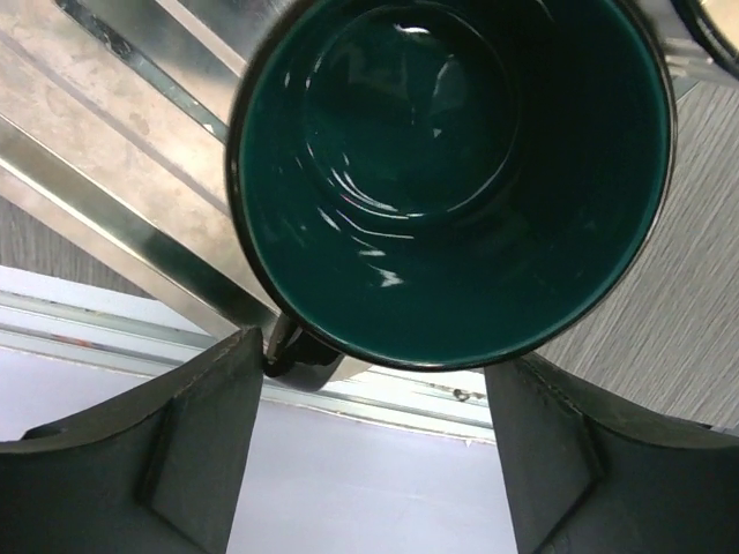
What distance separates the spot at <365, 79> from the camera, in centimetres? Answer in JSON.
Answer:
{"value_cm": 15.5}
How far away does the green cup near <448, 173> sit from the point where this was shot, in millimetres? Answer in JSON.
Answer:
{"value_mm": 166}
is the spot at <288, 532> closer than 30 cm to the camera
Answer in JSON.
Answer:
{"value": true}
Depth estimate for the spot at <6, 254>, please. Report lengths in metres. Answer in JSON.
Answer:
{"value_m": 0.196}
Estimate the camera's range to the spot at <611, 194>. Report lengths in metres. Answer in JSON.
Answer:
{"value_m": 0.113}
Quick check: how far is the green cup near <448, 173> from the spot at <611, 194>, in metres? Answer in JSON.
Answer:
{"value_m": 0.063}
